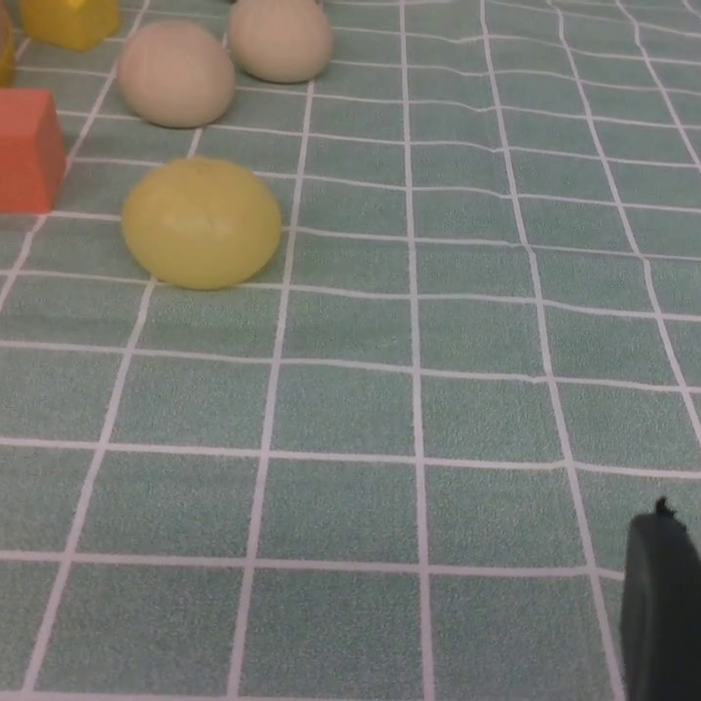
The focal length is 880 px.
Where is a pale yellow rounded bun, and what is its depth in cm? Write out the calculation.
Location: (176, 69)
Opposite edges: (117, 74), (234, 74)
Size in the image = 234 − 117 = 117 px
Physical size ≈ 5.1 cm
Distance = focal length × physical size ÷ size in the image = 880 × 5.1 ÷ 117 = 38.4 cm
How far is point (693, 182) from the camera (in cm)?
41.0
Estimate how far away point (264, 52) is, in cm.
43.6
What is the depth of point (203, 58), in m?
0.397
